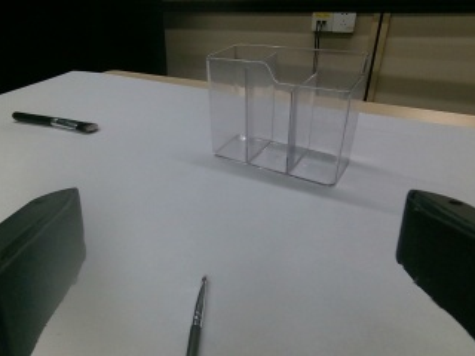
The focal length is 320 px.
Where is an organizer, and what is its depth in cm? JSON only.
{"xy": [285, 111], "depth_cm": 26.6}
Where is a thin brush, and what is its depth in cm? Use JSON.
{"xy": [195, 318], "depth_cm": 18.0}
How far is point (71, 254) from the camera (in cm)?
8.3
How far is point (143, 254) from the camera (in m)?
0.23
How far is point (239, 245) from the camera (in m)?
0.23
